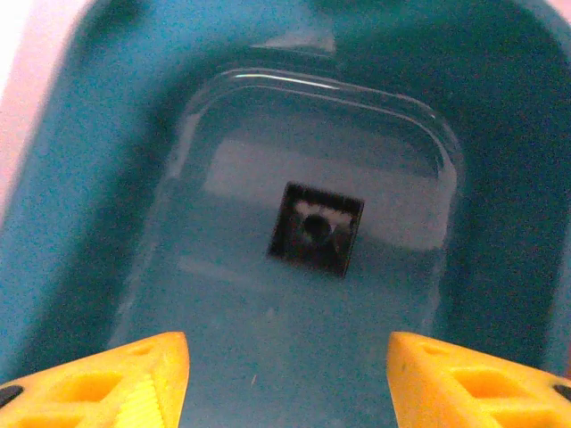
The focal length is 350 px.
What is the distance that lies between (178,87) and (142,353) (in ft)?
0.40

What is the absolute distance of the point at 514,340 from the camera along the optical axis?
9.9cm

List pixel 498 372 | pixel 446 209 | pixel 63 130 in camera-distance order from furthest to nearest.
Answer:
pixel 446 209
pixel 63 130
pixel 498 372

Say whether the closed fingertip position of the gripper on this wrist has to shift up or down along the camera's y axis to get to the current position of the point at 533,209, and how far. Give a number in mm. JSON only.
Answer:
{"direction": "up", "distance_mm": 38}

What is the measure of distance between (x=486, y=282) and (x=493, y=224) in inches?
0.85

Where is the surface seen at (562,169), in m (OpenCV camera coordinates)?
(0.077, -0.013, 0.097)

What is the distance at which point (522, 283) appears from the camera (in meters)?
0.10

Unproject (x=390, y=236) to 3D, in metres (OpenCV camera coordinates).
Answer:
(0.046, 0.008, 0.154)

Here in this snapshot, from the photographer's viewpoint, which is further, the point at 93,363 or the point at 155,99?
the point at 155,99

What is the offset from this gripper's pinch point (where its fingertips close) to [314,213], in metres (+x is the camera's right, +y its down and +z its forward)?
(0.011, -0.037, 0.046)

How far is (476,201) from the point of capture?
143 mm

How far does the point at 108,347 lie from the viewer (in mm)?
161

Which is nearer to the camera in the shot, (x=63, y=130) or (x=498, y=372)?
(x=498, y=372)

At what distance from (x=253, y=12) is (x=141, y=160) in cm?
7.8

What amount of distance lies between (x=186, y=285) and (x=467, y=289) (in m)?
0.12

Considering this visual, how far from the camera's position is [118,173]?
14.6 cm

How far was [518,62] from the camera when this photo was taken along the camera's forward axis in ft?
0.35

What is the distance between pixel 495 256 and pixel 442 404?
2.94 inches

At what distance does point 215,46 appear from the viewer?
0.15m

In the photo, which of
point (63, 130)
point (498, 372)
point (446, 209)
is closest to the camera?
point (498, 372)

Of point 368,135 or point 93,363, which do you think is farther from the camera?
point 368,135

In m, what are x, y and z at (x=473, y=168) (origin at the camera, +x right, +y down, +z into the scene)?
(0.079, -0.021, 0.147)

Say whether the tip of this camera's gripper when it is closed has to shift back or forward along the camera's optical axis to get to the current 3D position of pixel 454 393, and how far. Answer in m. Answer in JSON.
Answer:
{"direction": "back", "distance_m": 0.032}

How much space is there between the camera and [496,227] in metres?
0.12

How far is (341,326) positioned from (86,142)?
0.13 metres

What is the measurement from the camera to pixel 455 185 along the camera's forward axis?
151mm

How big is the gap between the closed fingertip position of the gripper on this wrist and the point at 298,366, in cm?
6.8
